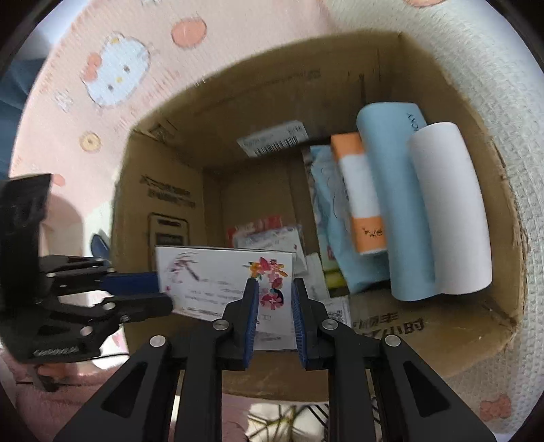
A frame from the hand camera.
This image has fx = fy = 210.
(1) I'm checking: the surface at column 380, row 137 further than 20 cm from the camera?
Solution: no
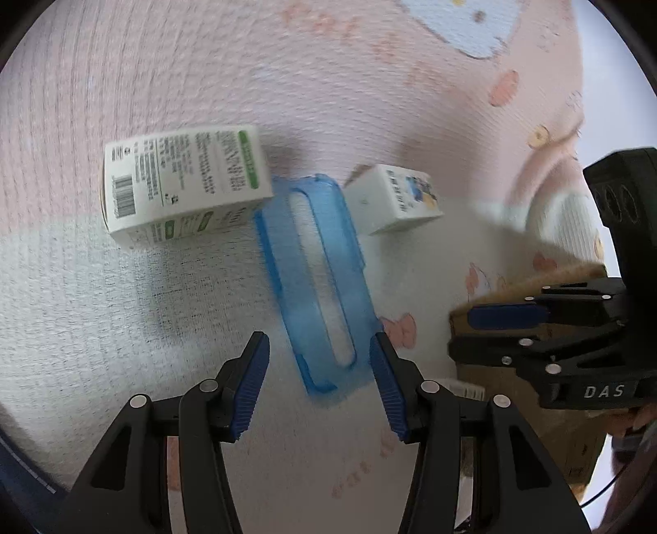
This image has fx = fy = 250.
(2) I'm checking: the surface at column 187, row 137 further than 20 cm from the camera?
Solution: no
